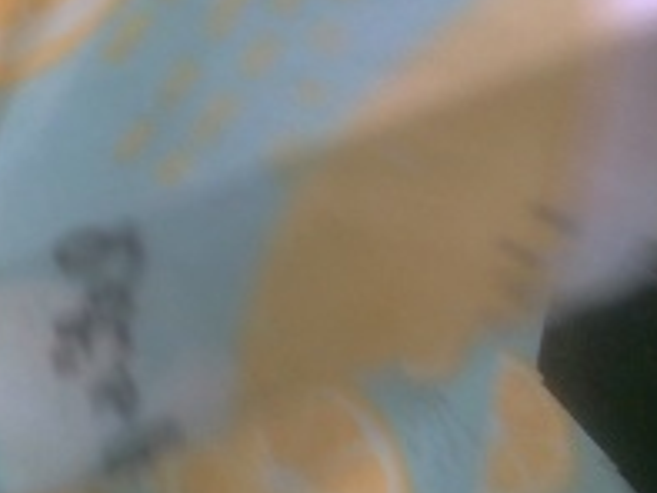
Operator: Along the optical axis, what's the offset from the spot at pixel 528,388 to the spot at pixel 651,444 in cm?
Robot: -9.2 centimeters
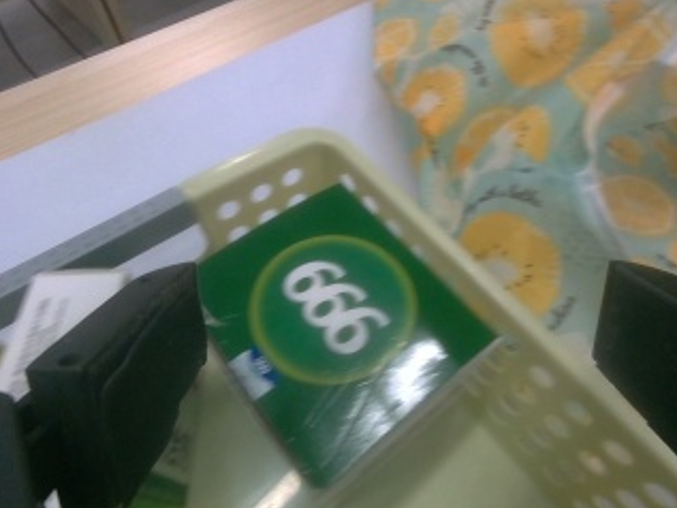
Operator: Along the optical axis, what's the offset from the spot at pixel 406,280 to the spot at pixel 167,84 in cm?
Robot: 20.2 centimeters
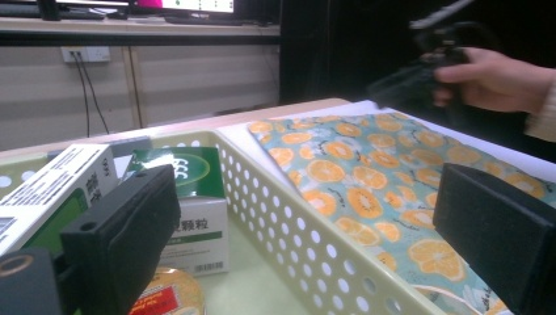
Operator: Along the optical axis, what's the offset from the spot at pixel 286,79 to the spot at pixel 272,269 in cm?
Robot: -138.1 centimeters
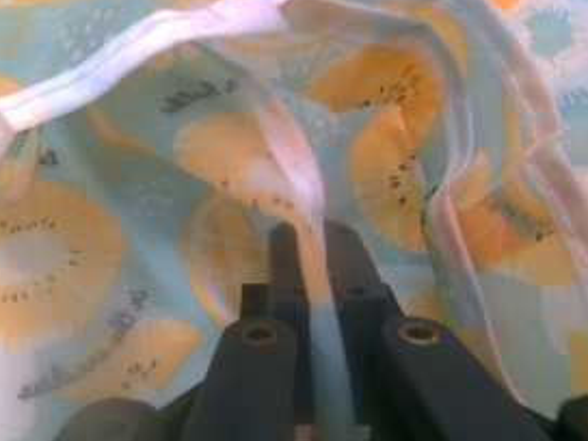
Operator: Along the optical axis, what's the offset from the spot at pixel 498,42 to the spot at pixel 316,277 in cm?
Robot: -2.1 centimeters
